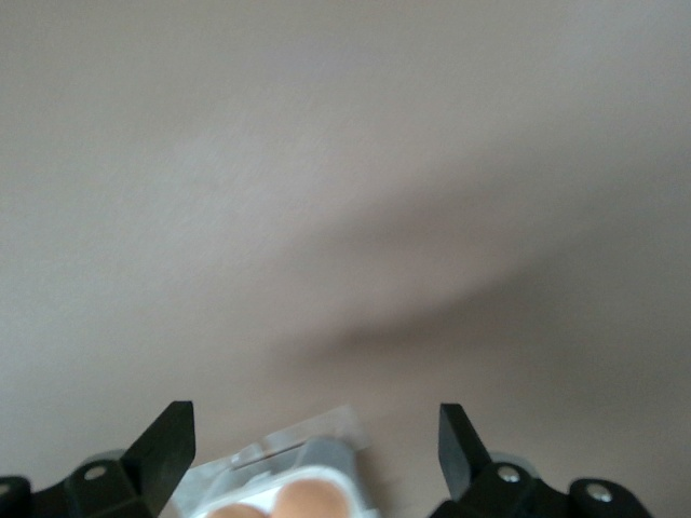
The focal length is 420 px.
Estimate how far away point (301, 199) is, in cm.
23.0
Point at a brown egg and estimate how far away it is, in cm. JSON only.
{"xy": [310, 496], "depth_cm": 21.7}
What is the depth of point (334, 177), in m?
0.228
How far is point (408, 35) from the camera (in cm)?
21.4
